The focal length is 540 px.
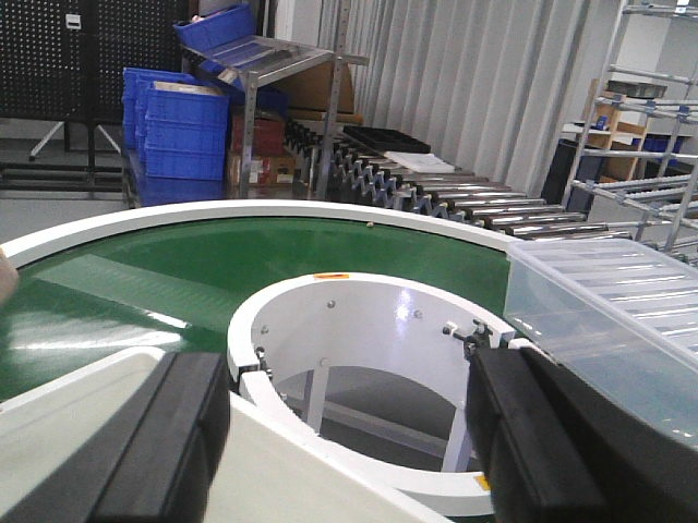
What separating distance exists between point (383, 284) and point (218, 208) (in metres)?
0.633

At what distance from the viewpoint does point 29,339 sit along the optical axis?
36.83 inches

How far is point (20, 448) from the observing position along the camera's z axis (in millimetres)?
475

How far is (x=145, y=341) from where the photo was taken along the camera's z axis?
0.975 m

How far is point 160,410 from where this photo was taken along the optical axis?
0.094 m

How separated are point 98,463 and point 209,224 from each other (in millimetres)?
1575

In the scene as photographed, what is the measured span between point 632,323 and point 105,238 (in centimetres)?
119.6

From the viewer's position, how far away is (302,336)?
3.902 ft

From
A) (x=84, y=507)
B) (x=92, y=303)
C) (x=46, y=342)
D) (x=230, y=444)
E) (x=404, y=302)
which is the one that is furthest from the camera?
(x=404, y=302)

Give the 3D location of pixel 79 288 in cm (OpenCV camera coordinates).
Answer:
(-55.4, 8.7, 112.6)

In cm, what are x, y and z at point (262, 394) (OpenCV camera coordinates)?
(-12.9, 22.5, 82.1)

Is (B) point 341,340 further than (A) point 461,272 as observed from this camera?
No

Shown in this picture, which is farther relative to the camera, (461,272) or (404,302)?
(461,272)

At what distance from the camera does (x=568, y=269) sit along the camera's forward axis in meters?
1.172

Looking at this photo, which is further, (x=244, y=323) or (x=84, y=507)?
(x=244, y=323)

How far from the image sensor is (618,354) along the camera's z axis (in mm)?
967

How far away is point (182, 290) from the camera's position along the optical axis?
1.187 m

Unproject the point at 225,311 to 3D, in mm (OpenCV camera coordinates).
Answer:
(-254, 135, 1124)

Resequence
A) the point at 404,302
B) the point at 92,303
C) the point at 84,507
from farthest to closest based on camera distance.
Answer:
the point at 404,302 → the point at 92,303 → the point at 84,507

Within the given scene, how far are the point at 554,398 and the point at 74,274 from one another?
1.250 m

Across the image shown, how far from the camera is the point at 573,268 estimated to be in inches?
46.55

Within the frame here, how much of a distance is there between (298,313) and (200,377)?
3.562ft

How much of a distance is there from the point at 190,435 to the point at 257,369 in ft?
2.716
